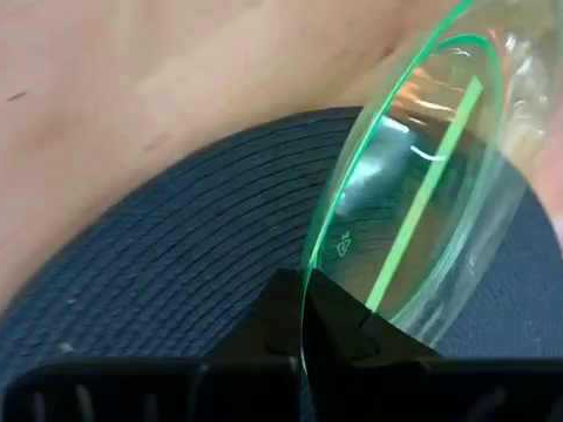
[INFO] depth of point (238,212): 14 cm.
[INFO] extra depth of point (399,111) over point (107,303): 4 cm.
[INFO] depth excess of point (442,127) over point (168,321): 4 cm.
[INFO] point (339,52) depth: 16 cm.
